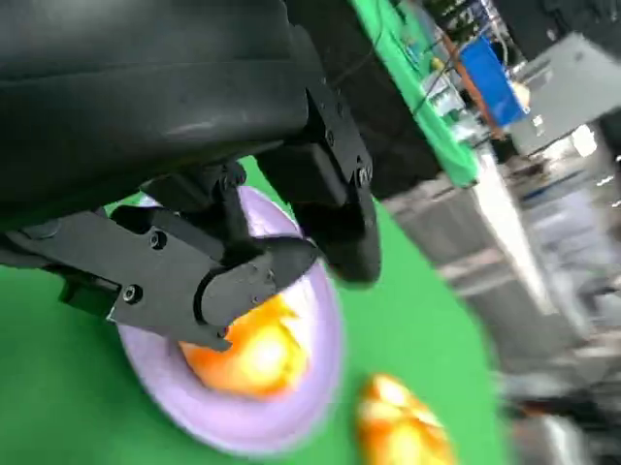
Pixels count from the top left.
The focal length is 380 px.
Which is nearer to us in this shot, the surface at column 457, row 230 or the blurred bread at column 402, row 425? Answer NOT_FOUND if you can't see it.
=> That's the blurred bread at column 402, row 425.
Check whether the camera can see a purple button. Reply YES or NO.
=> NO
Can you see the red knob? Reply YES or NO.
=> NO
